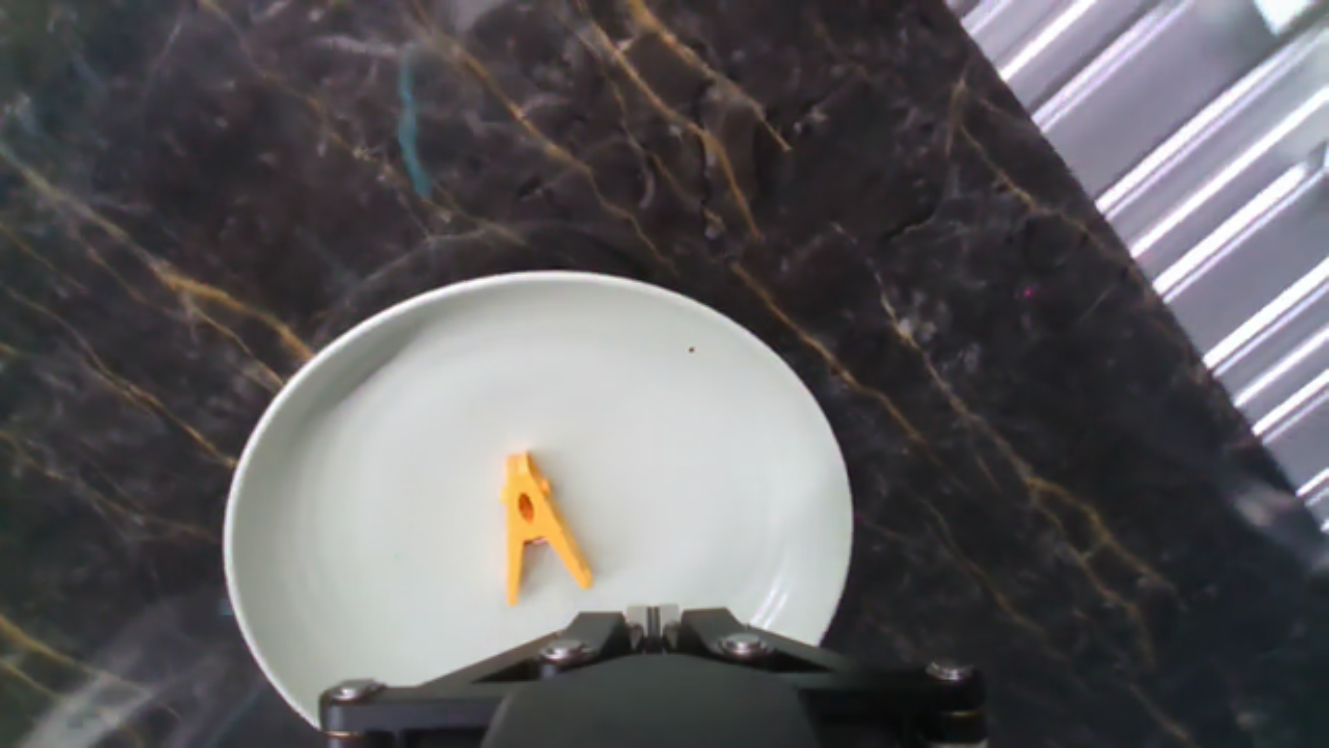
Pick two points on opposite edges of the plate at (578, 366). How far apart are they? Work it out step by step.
Actual size ~ 18.6 cm
Edge pixels: (225, 528), (830, 430)
Apparent size = sqrt((830 - 225)**2 + (528 - 430)**2) = 613 px
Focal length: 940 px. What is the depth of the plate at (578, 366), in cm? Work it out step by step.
Depth = focal length * actual size / apparent size = 940 * 18.6 / 613 = 28.5 cm
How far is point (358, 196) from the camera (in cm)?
27.7
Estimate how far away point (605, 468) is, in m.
0.321
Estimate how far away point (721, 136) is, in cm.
28.3
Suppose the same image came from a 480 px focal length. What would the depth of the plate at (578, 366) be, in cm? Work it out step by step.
Depth = focal length * actual size / apparent size = 480 * 18.6 / 613 = 14.6 cm
